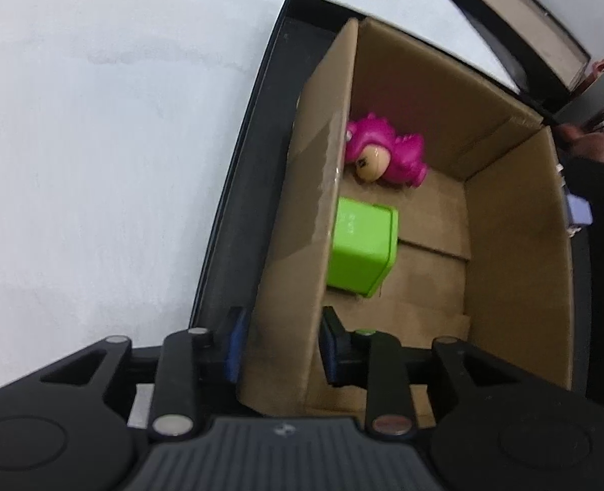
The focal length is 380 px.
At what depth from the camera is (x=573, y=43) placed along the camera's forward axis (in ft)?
2.079

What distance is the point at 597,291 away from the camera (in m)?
0.335

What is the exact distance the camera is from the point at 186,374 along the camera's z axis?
7.8cm

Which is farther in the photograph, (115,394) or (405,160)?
(405,160)

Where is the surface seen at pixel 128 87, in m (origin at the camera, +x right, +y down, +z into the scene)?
(-0.125, -0.114, 0.233)

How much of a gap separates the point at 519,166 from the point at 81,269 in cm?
29.4

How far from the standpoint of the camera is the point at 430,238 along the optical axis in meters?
0.260

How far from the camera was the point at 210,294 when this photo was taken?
209mm

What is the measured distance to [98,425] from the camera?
0.055 m

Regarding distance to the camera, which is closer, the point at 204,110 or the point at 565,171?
the point at 204,110

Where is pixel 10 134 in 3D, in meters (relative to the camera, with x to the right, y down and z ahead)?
(-0.203, -0.075, 0.194)

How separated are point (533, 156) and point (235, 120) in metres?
0.213

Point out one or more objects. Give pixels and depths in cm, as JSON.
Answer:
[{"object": "cardboard box", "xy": [520, 253], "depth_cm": 21.8}, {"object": "green cube-shaped toy", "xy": [361, 245], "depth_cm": 18.9}, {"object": "pink dinosaur toy", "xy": [386, 155], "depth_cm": 23.1}]

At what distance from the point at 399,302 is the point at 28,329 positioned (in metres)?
0.229

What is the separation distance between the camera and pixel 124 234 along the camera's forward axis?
0.205 m

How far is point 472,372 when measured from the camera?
0.275 feet

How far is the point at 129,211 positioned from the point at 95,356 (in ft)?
0.477

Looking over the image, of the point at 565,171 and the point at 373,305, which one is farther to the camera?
the point at 565,171
